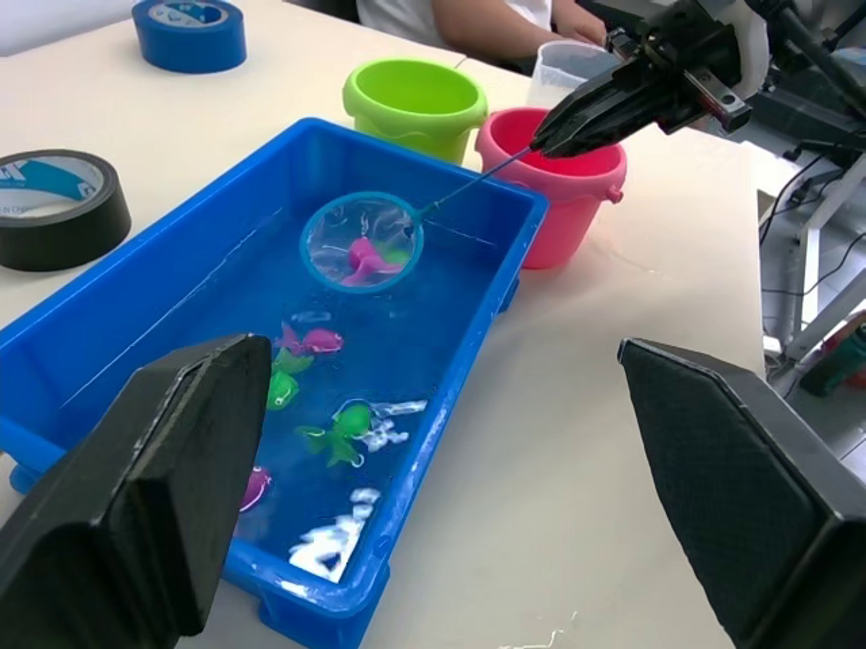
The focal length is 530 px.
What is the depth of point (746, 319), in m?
0.44
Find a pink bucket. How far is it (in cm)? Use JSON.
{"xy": [575, 185], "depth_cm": 35.4}
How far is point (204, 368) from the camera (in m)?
0.07
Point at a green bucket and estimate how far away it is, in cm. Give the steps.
Location: (420, 121)
Opposite edges: (347, 80), (480, 124)
Apparent size = √((480 − 347)² + (124 − 80)²) = 140 px
Real size ≈ 10.9 cm
Depth = focal length × real size ÷ apparent size = 530 × 10.9 ÷ 140 = 41.3 cm
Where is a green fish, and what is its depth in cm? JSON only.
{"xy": [284, 388], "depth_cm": 29.5}
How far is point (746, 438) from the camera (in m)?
0.07
